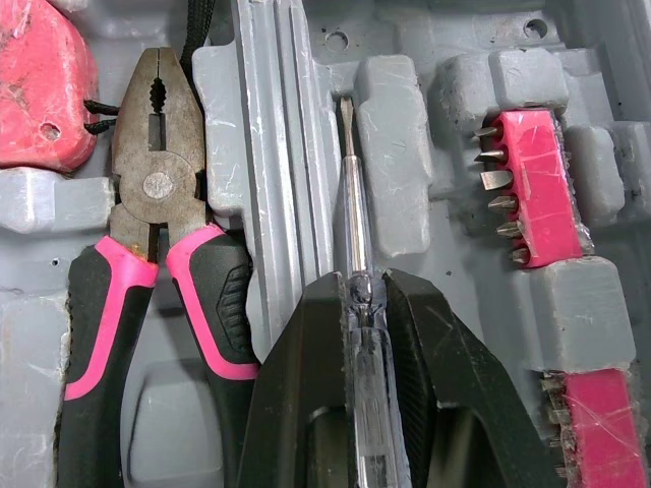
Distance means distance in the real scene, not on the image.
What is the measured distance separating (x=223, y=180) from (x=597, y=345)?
0.371 ft

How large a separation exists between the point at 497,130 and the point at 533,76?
0.064ft

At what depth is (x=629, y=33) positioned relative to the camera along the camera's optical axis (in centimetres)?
12.7

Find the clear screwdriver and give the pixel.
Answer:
(351,203)

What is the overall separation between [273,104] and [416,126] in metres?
0.043

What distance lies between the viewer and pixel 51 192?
11.5cm

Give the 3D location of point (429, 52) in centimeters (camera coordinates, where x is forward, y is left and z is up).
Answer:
(13.4, -3.4, 6.5)

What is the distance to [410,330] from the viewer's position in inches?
2.96

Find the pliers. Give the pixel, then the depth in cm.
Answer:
[153,203], 11.2 cm

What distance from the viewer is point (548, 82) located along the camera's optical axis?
0.120 meters

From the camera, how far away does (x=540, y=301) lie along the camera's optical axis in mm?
112

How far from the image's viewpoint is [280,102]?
11.7 centimetres

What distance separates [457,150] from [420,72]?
0.100 ft

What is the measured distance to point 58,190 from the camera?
11.6 cm

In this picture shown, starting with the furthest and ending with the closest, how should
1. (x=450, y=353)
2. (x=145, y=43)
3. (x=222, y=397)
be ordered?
(x=145, y=43) → (x=222, y=397) → (x=450, y=353)

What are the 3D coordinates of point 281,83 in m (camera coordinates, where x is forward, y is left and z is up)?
(0.118, 0.014, 0.048)

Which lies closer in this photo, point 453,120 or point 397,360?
point 397,360

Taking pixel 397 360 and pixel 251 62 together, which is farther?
pixel 251 62

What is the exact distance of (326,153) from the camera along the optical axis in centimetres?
11.8
